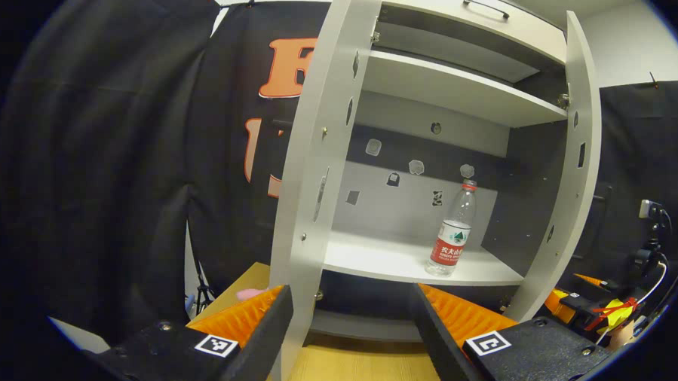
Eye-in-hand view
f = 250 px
<question>So how far away from us is the cabinet at (456, 92) in this picture?</question>
<answer>0.477 meters.</answer>
<question>So how far away from us is pixel (373, 74) in this picture?</question>
<answer>0.497 meters.</answer>
<question>So how far away from us is pixel (544, 123) in this picture?</question>
<answer>0.432 meters.</answer>
